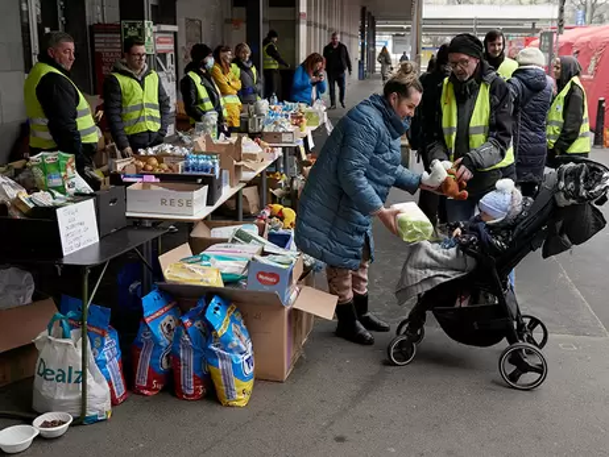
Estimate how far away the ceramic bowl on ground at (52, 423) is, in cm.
320.9
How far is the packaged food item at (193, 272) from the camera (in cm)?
373.2
